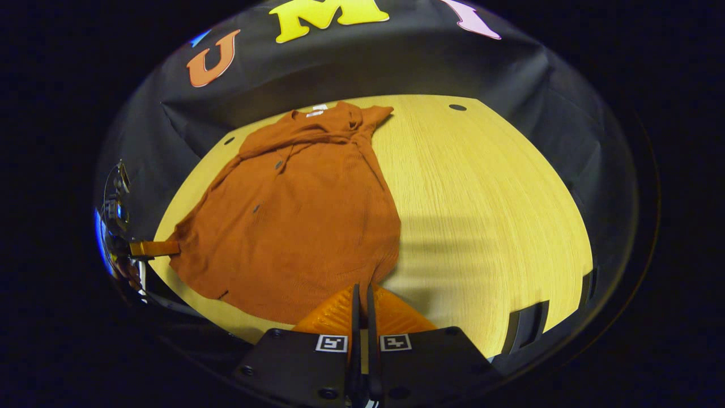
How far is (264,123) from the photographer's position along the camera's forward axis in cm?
57.6

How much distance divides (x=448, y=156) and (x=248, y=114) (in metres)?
0.792

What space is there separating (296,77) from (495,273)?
762 mm

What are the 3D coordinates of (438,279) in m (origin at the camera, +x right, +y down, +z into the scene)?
(0.079, 0.086, 0.169)

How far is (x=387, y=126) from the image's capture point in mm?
380

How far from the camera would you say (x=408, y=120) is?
0.388 meters

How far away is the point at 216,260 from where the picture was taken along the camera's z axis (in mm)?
205

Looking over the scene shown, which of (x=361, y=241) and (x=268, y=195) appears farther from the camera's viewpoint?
(x=268, y=195)

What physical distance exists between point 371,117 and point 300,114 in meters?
0.290

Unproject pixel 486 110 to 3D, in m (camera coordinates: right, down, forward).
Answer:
(0.396, -0.359, 0.403)

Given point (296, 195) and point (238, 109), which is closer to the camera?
point (296, 195)

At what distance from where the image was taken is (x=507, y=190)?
0.722ft

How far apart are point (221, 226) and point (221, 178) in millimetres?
187

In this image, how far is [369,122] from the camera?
36.1cm

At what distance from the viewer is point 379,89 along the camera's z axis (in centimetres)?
51.2

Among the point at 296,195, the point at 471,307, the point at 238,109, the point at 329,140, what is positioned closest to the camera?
the point at 471,307

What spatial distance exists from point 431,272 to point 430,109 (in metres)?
0.483

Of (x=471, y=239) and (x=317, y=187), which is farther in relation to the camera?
(x=317, y=187)

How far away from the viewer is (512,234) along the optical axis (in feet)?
0.584

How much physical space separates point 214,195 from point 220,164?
20.2 centimetres

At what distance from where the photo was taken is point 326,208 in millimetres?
243

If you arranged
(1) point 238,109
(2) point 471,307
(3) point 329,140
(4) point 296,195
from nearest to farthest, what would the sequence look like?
(2) point 471,307 < (4) point 296,195 < (3) point 329,140 < (1) point 238,109

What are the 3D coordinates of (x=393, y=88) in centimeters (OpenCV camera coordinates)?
(10.5, -47.9, 50.3)
